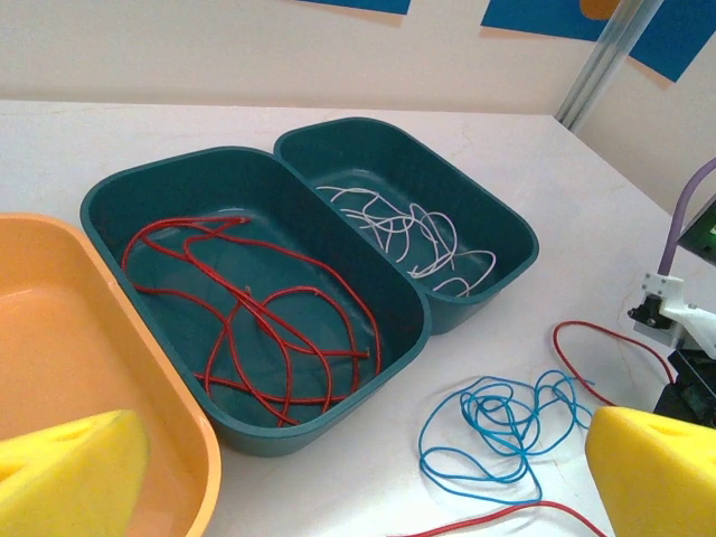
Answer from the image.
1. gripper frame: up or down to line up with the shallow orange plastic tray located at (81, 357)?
Move down.
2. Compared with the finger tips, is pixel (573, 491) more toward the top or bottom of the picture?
Pixel (573, 491) is nearer the bottom of the picture than the finger tips.
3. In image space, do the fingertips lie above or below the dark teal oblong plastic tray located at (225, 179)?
In the frame, the fingertips are below the dark teal oblong plastic tray located at (225, 179).
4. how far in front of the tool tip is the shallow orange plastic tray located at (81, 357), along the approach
It's 0.161 m.
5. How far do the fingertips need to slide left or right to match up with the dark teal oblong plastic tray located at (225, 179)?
About 0.121 m left, I think.
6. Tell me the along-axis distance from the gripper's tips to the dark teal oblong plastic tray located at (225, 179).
0.312 m in the pointing direction.
